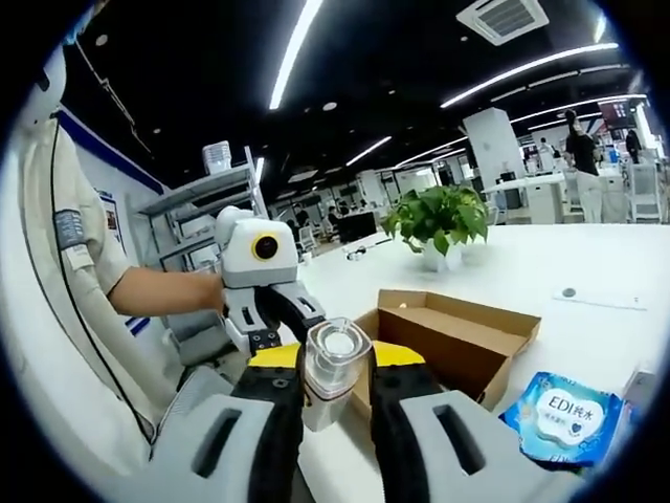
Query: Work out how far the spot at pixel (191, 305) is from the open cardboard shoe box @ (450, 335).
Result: 0.38 metres
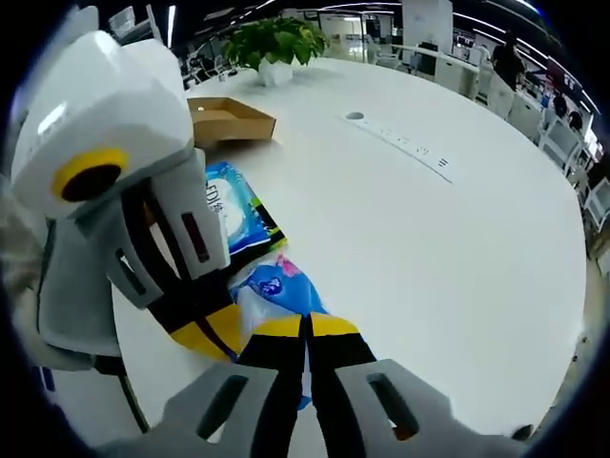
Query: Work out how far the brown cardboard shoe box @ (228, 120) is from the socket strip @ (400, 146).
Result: 0.29 metres
